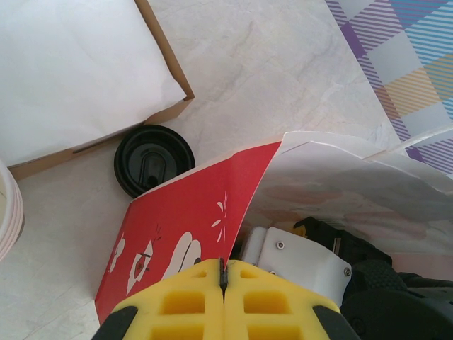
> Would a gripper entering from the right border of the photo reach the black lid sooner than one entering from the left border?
no
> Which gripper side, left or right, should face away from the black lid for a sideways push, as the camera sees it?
right
